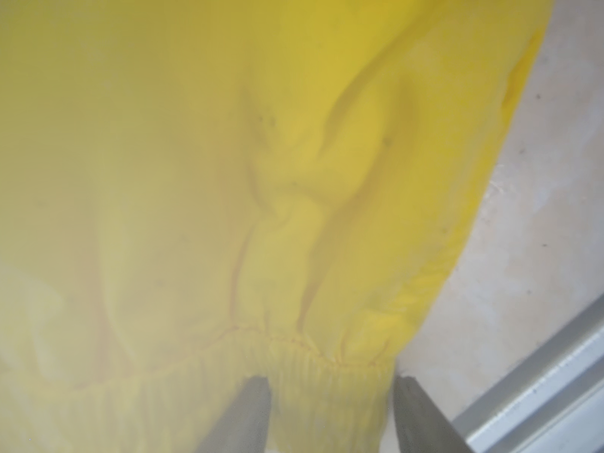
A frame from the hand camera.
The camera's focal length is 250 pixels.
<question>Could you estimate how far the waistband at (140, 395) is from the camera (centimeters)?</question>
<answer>The camera is 9.0 centimetres from the waistband at (140, 395).</answer>
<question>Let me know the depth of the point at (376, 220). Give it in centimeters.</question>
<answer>About 8.1 centimetres.</answer>
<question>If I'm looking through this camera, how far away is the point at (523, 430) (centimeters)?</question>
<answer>Looks like 9.3 centimetres.</answer>
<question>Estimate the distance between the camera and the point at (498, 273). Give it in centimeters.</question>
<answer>Around 8.5 centimetres.</answer>
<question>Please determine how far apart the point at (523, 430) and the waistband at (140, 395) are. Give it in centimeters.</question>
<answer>~14.5 centimetres</answer>
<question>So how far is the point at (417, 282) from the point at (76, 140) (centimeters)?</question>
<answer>Looks like 12.3 centimetres.</answer>
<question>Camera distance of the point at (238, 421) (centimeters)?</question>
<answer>Depth: 7.3 centimetres.</answer>
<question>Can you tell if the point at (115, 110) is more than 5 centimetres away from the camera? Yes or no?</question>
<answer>Yes.</answer>
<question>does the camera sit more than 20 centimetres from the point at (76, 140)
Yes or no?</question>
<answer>No.</answer>
